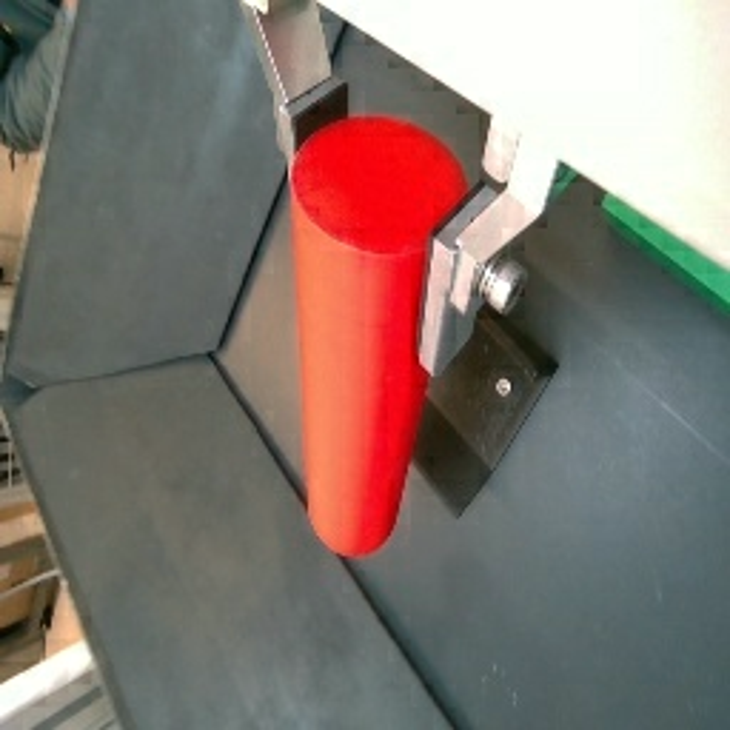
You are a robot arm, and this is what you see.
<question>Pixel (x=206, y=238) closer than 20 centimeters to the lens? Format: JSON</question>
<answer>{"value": false}</answer>
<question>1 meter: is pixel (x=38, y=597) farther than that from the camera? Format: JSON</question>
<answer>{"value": true}</answer>
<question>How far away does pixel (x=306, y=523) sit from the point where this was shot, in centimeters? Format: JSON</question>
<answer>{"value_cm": 43.5}</answer>
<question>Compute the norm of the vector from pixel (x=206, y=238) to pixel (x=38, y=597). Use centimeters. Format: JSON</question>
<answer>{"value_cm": 256.6}</answer>
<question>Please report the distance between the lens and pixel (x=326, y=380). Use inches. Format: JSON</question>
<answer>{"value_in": 5.3}</answer>
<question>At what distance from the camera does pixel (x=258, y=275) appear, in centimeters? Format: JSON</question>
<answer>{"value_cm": 47.8}</answer>
